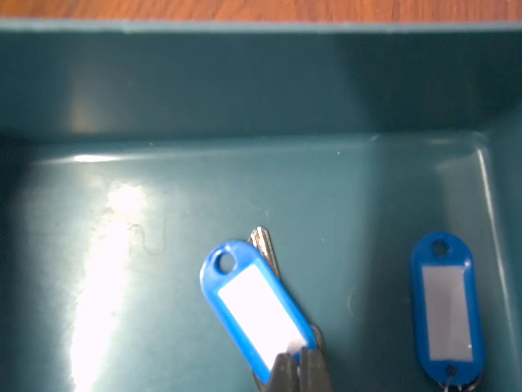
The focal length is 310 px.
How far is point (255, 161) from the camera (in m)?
0.113
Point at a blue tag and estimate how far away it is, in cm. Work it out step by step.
Location: (443, 265)
Edge pixels: (414, 313), (477, 305)
Apparent size = sqrt((477 - 414)**2 + (313 - 305)**2) = 64 px
Physical size ~ 2.2 cm
Distance = focal length * physical size / apparent size = 310 * 2.2 / 64 = 10.7 cm
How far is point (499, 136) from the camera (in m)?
0.120
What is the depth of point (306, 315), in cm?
10.7
